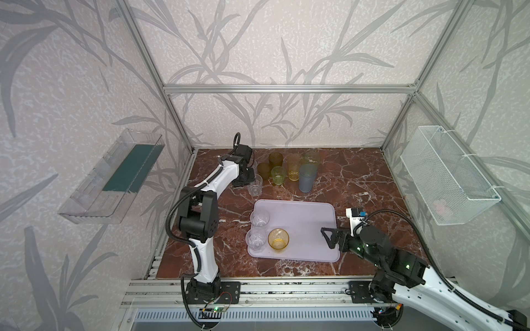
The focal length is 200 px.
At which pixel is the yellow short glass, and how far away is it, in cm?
(278, 238), 86.9 cm
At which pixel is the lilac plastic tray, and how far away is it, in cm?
(302, 220), 96.7 cm
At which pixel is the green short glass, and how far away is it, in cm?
(278, 173), 107.2 cm
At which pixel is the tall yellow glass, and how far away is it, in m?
(293, 161), 1.048 m
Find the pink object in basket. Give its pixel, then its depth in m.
(439, 205), 0.766 m
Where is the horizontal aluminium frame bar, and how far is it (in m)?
(399, 89), 0.969 m
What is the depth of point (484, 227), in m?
0.67
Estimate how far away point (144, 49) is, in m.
0.82
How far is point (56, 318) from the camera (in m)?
0.52
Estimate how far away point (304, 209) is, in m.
0.99
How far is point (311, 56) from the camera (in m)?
0.88
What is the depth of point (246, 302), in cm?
73.5
